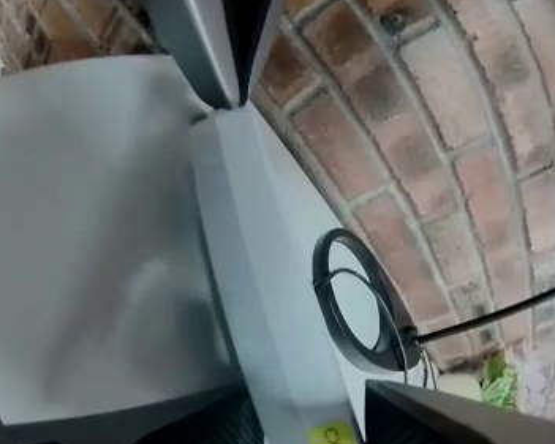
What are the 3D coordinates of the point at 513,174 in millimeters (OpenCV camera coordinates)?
(240, -60, 180)

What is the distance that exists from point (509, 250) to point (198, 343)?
1.131ft

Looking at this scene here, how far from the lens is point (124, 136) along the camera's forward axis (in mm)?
117

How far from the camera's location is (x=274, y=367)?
0.244 feet

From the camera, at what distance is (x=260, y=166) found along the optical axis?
10.1cm

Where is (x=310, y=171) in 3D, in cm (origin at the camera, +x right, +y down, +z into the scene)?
(3.6, -5.7, 26.3)

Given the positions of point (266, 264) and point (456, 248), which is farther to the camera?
point (456, 248)

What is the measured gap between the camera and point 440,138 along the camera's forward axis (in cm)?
19.8

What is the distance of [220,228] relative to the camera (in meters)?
0.097

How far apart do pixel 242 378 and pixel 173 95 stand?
18.3cm

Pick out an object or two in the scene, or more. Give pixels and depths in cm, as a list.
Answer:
- strip [269,301]: 8.2 cm

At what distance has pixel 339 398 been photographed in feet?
0.221

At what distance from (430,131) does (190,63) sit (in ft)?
0.683

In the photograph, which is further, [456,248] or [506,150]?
[456,248]

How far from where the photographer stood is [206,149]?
4.32 inches

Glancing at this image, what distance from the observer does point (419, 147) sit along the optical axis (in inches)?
8.28

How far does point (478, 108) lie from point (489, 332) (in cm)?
35.8

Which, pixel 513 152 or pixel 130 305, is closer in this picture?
pixel 130 305
